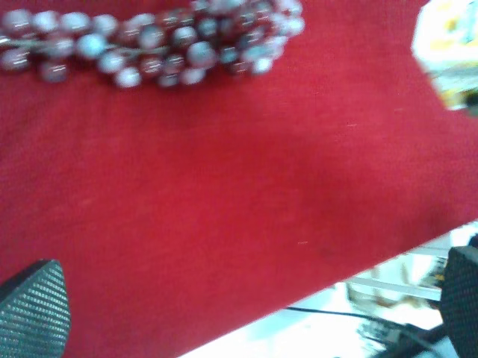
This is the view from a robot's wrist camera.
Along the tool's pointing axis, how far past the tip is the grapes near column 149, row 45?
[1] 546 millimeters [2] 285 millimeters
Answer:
[2] 285 millimeters
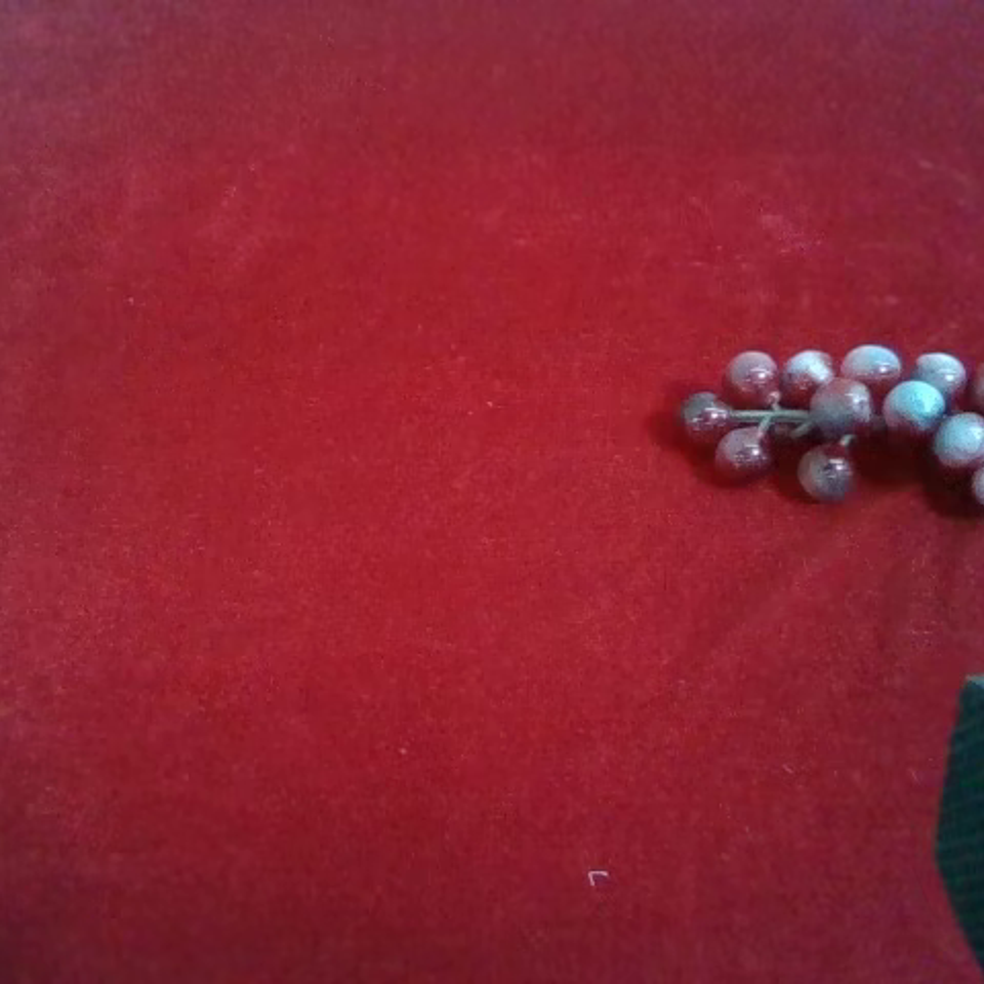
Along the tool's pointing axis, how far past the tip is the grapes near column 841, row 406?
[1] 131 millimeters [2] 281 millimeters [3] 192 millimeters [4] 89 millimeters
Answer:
[2] 281 millimeters
